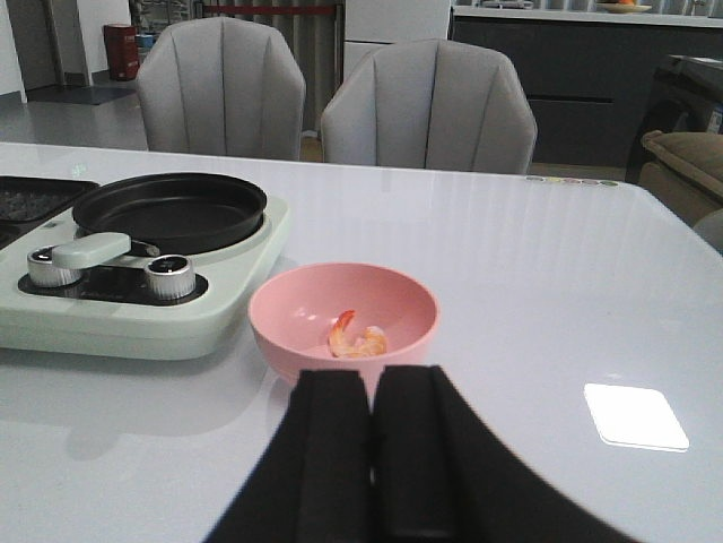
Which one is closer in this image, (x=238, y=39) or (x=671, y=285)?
(x=671, y=285)

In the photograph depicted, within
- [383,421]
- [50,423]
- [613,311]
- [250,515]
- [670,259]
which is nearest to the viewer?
[250,515]

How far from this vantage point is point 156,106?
1.635 metres

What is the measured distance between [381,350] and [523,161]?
2.890ft

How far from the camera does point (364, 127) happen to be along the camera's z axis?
1.291m

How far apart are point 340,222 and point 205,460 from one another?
38.9cm

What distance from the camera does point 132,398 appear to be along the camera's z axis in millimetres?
382

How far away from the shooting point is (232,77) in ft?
5.677

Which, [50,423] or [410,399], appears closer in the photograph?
[410,399]

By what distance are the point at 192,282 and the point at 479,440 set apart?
334 mm

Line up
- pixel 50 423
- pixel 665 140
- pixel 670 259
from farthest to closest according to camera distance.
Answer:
1. pixel 665 140
2. pixel 670 259
3. pixel 50 423

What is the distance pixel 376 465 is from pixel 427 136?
1294 mm

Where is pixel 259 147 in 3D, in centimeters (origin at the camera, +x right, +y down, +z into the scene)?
(-31.6, -35.2, 177.0)

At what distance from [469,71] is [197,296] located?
1.061 meters

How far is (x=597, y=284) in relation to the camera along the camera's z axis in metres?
0.557

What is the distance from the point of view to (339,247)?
613 millimetres

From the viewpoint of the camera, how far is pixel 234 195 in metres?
0.559

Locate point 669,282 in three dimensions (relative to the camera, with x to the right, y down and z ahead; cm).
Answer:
(31.5, 2.4, 56.8)

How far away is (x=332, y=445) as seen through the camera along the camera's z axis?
0.291 ft

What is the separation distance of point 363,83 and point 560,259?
0.812 m

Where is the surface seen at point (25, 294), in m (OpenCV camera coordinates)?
(-0.228, 0.025, 0.384)

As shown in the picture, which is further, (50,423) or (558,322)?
(558,322)

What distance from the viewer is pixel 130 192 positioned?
1.779ft
